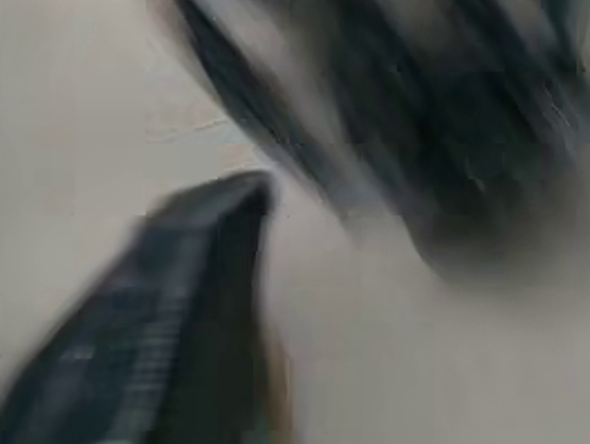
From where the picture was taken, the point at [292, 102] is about 22.2 centimeters away.
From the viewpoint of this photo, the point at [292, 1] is 21.5 centimeters away.
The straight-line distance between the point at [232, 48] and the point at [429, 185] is 6.1 centimeters.
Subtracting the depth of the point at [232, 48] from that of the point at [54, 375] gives -15.1 centimeters.
